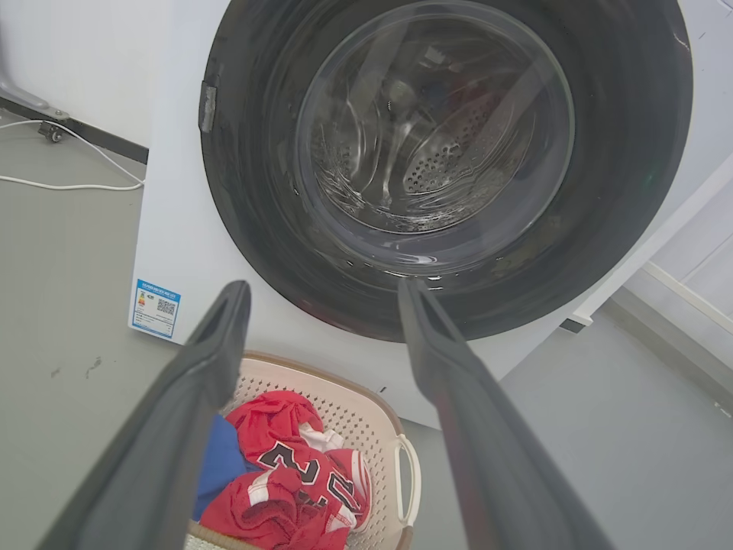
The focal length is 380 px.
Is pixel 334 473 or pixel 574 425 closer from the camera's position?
pixel 334 473

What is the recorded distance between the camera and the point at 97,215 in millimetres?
808

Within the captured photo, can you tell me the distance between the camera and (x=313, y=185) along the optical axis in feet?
1.556

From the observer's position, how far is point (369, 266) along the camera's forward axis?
0.501 m

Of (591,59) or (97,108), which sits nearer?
(591,59)

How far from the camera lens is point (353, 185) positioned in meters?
0.491

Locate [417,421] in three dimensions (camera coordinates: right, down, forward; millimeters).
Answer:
(95, 281, 728)

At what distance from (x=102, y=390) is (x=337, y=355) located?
1.199ft

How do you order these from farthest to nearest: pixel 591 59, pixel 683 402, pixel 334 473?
1. pixel 683 402
2. pixel 334 473
3. pixel 591 59

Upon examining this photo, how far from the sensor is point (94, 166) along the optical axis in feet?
3.043

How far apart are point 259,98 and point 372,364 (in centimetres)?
43.6

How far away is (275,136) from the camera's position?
0.407 metres

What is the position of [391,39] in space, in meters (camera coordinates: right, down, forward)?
(0.025, -0.243, 0.377)

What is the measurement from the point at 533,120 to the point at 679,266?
5.108ft

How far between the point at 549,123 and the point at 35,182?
1.052m

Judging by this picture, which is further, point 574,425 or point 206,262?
point 574,425

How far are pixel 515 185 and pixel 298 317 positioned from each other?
0.354m

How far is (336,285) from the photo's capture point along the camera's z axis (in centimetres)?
49.2

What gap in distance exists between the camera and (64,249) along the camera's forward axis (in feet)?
2.302

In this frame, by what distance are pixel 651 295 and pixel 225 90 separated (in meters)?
1.880

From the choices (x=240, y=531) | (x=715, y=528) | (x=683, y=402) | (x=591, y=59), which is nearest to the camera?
(x=591, y=59)

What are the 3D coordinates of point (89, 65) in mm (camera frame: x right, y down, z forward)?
(-714, -542, 876)

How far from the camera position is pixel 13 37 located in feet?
2.714
